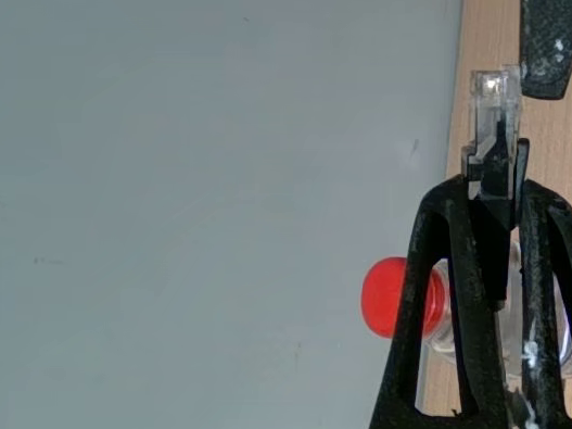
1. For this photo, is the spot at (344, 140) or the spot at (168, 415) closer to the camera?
The spot at (168, 415).
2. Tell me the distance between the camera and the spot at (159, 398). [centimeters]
44.6 centimeters.
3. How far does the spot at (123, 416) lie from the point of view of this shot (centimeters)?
43.6 centimeters.
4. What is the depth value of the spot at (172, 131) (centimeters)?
46.1 centimeters.
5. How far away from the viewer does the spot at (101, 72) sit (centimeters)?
44.0 centimeters.
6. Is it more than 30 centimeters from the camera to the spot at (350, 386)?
Yes.
